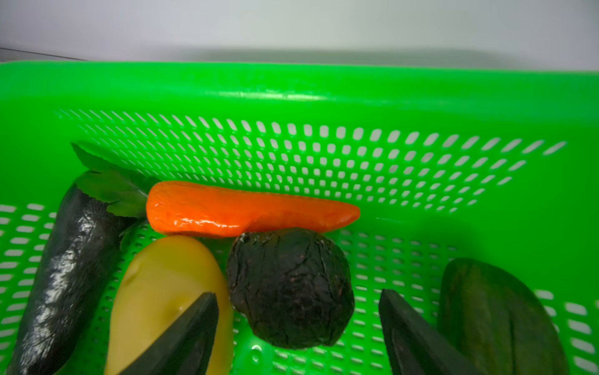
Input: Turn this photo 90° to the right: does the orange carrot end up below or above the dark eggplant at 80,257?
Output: Below
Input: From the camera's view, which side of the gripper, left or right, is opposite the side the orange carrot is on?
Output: Right
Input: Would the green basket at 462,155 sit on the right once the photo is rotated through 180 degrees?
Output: No
